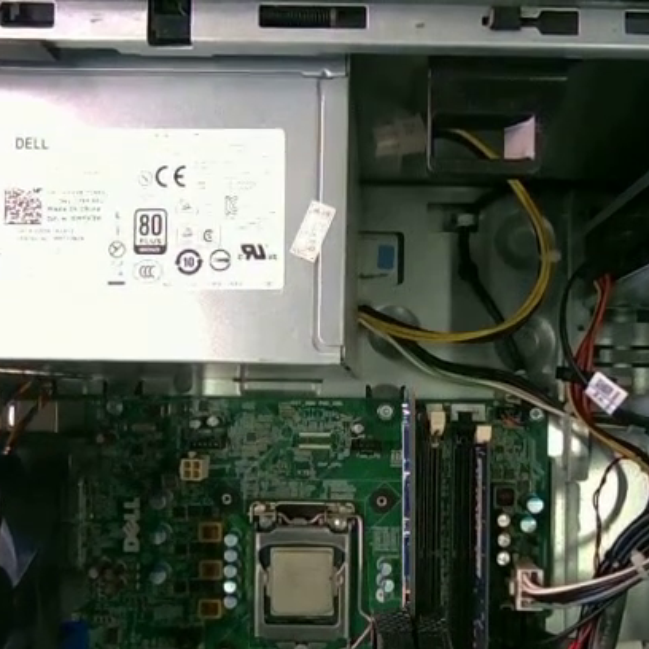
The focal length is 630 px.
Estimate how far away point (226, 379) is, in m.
0.308
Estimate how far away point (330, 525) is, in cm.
30.2
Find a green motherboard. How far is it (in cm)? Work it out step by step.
Position in the image: (240, 549)
Opposite edges: (81, 572), (412, 572)
Size in the image = 412 - 81 = 331 px
Real size ≈ 16.0 cm
Depth = focal length × real size / size in the image = 630 × 16.0 / 331 = 30.5 cm
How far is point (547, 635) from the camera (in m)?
0.284
